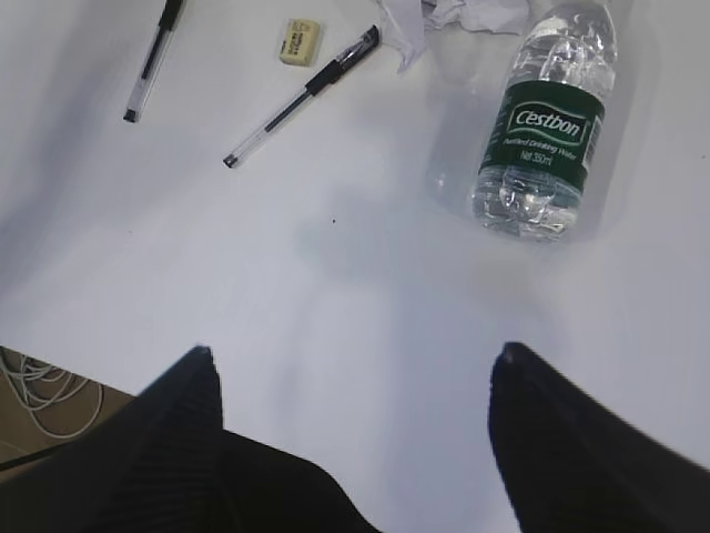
lateral correction for the eraser located at <298, 40> (centimetres; count right as positive):
-3
the bottle located at <544, 122> left or right of hand:
right
fingertips to the bottle located at <544, 122> along approach axis (centimetres):
20
distance camera to the eraser located at <298, 40> (centimetres):
41
